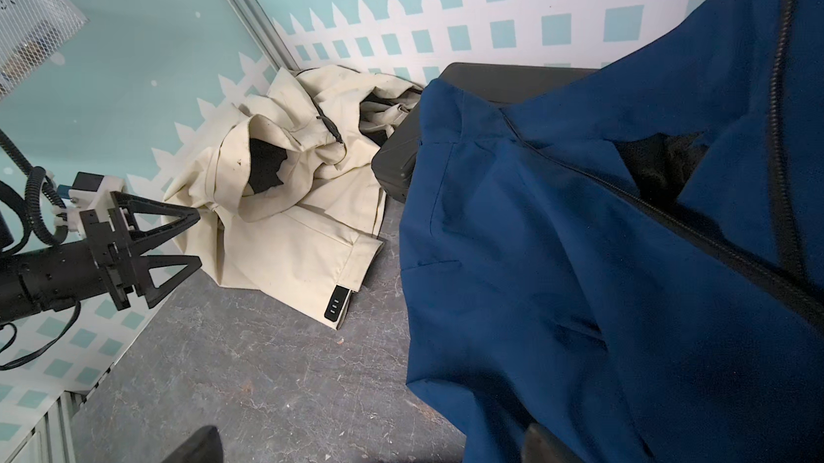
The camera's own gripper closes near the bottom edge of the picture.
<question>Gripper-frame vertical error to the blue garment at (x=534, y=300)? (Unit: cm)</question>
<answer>3.1 cm down.</answer>
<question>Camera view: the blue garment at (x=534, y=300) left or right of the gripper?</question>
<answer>Right.</answer>
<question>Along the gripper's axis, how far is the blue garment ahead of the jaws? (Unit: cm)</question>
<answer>12.6 cm.</answer>
